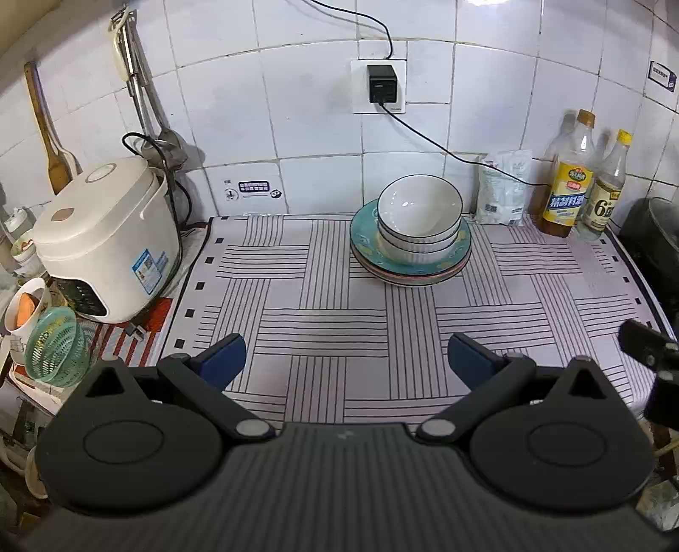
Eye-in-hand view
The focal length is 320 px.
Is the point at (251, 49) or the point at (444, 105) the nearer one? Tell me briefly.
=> The closer one is the point at (251, 49).
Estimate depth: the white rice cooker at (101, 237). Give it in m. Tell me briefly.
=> I'd estimate 0.343 m.
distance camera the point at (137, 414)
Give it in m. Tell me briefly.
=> 0.056 m from the camera.
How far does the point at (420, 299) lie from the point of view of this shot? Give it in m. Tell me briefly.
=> 0.461 m.
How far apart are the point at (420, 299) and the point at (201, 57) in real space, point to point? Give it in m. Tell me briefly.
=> 0.517 m
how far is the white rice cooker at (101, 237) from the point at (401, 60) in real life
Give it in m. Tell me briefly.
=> Estimated: 0.505 m.
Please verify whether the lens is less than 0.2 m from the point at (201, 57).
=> No
